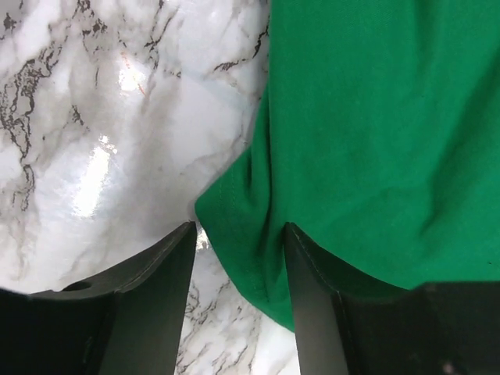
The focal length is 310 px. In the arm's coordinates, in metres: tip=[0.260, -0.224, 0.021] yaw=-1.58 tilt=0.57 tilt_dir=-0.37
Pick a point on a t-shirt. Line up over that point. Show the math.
T-shirt: at (367, 141)
Spot straight below the gripper: (239, 229)
Offset right in the image: about 0.059 m
Offset up in the image: about 0.042 m
Image right, in the arm's axes = (cos(yaw), sin(yaw)) = (cos(-1.58), sin(-1.58)) = (-0.009, -1.000)
Image up, in the arm's axes = (-sin(yaw), cos(yaw)) = (1.000, -0.009)
Move = offset right * image right + offset up * image up = 0.059 * (-0.009, -1.000) + 0.042 * (1.000, -0.009) = (0.041, -0.059) m
New position = tip + move = (0.260, -0.224) + (0.041, -0.059) = (0.301, -0.283) m
Length of the move = sqrt(0.041^2 + (-0.059)^2) = 0.072 m
Lined up already (within 0.02 m)? 0.072 >= 0.02, so no
